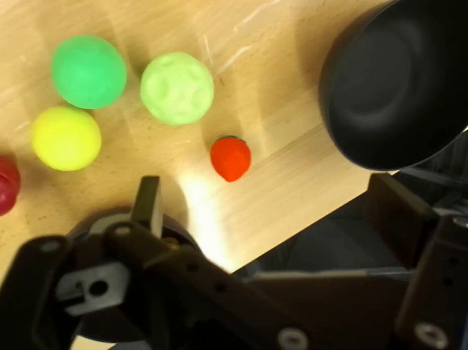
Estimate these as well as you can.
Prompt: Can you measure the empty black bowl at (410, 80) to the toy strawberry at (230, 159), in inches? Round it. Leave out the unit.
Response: 8

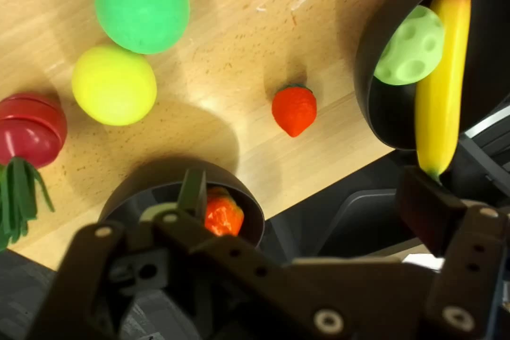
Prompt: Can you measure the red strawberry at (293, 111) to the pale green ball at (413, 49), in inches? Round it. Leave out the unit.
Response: 4

